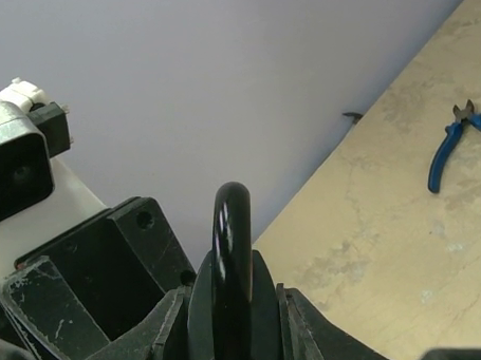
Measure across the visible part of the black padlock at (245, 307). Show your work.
Physical span ≈ 2.1 cm
Edges: (189, 307), (278, 307)
Span in pixels = 278 - 189 = 89 px
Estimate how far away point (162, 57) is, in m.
0.702
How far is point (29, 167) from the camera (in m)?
0.184
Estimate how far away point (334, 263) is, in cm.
68.3
